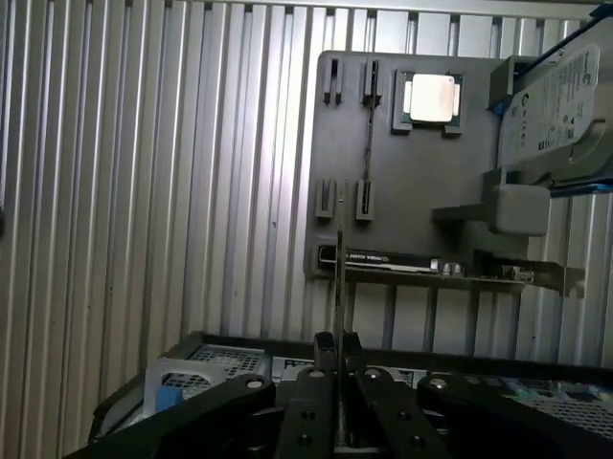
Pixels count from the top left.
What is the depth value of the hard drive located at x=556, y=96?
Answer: Around 26.2 cm.
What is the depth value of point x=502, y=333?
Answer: Around 35.7 cm.
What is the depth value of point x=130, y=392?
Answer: Around 23.1 cm.
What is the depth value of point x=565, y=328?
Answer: Around 35.3 cm.
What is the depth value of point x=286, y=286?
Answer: Around 36.5 cm.
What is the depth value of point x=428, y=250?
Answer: Around 35.1 cm.
